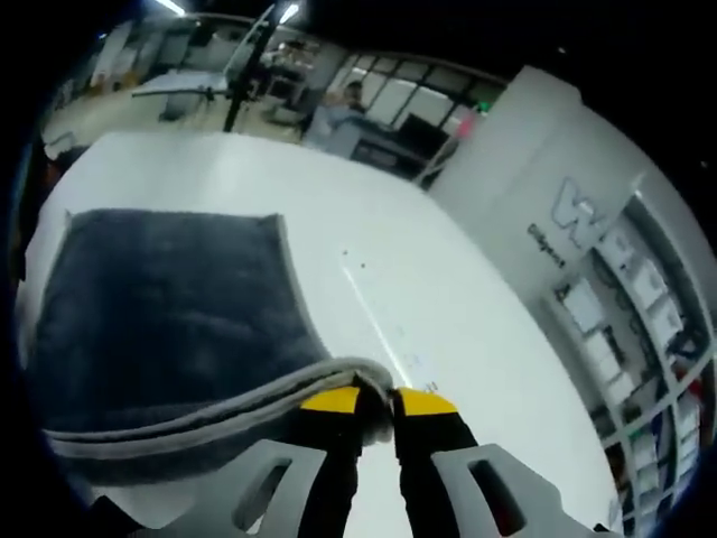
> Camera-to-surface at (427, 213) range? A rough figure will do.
745 mm
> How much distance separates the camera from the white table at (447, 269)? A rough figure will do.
519 mm
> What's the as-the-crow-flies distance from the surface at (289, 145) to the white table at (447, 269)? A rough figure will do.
565 mm
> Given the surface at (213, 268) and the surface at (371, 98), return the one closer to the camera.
The surface at (213, 268)
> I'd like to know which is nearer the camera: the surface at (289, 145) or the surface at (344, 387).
The surface at (344, 387)
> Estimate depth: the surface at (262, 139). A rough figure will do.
534 mm
